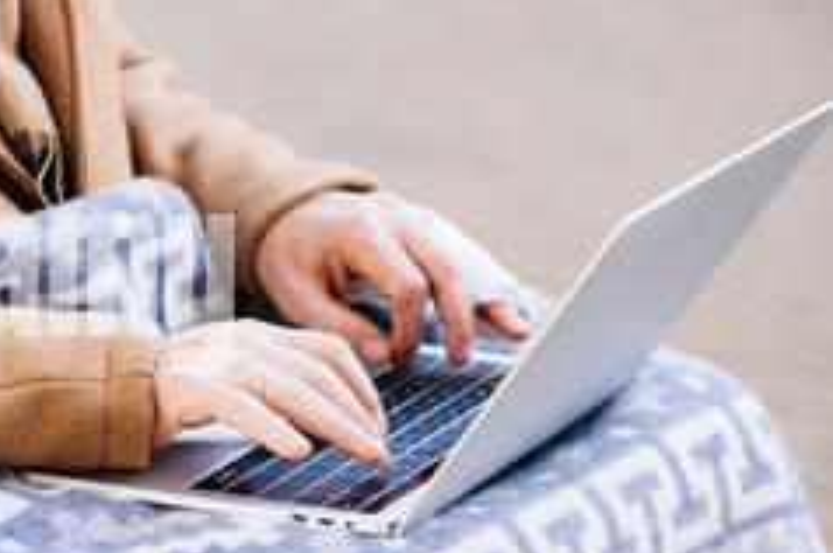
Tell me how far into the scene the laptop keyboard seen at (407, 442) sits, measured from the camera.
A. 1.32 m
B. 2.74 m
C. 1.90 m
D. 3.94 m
C.
